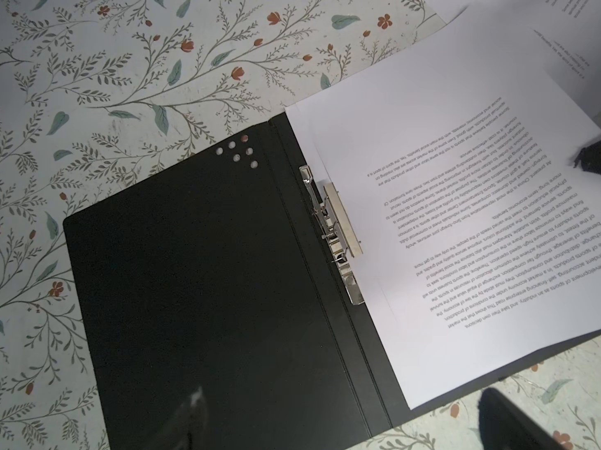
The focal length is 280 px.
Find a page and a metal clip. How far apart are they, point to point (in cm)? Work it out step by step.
Page: pixel (518, 252), depth ≈ 25.4 cm
Metal clip: pixel (339, 237), depth ≈ 26.4 cm
Offset across the image ≈ 16.4 cm
Depth offset = 26.4 - 25.4 = 1.0 cm
Total distance = sqrt(offset across the image^2 + depth offset^2) = sqrt(16.4^2 + 1.0^2) = 16.4 cm
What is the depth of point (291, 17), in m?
0.32
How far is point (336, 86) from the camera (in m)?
0.29
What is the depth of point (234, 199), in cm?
28.6
